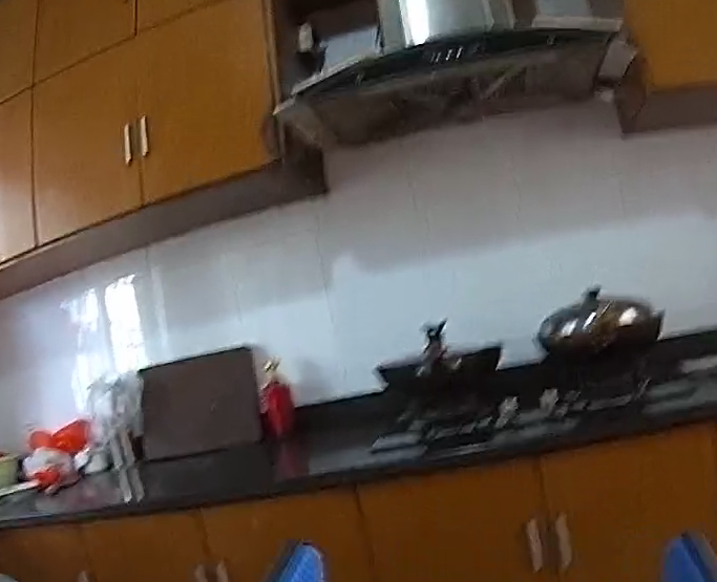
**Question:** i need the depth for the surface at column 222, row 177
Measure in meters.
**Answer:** 1.638

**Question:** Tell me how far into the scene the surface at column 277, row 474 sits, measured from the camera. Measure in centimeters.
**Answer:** 140.2

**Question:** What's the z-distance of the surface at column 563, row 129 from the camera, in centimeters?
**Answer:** 180.7

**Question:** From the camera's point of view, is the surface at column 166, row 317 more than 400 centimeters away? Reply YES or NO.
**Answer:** NO

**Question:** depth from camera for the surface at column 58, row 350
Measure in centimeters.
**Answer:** 219.4

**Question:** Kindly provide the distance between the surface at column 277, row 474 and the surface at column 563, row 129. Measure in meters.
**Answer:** 1.245

